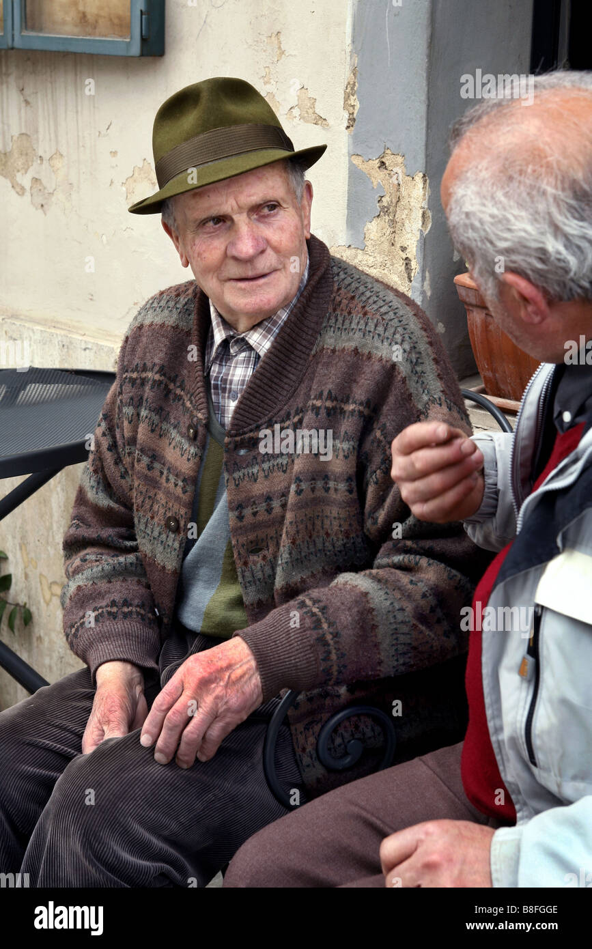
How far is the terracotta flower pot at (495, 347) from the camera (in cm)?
246.7
